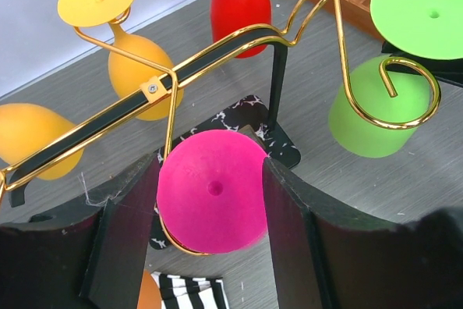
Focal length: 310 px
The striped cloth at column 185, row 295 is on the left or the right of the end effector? Left, I think.
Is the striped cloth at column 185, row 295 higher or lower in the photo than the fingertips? In the photo, the striped cloth at column 185, row 295 appears lower than the fingertips.
